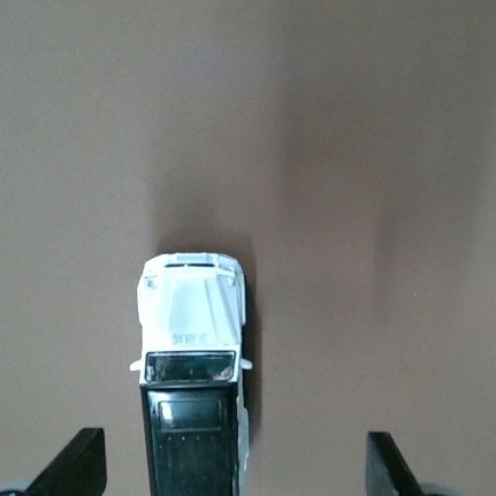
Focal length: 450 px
How far to the side of the end effector does the white jeep toy at (190, 380) lie? Measure in cm.
Best guess: 2.3 cm left.

wrist cam: the white jeep toy at (190, 380) above or below the jaws' center line, how far
Measure in cm.
Jog 1.1 cm up.

How far in front of the end effector tip, along its axis, is the white jeep toy at (190, 380)? Measure in cm.
Something like 3.3 cm.

